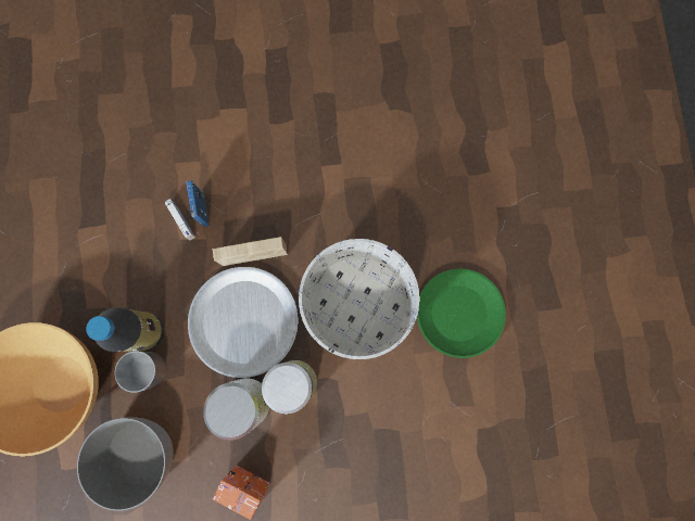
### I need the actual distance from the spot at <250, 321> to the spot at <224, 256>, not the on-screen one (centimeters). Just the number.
11.3

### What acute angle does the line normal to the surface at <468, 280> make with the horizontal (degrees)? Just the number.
64

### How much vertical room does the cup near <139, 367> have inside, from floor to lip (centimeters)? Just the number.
4.8

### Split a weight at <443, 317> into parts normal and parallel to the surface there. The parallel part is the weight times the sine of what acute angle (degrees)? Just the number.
0

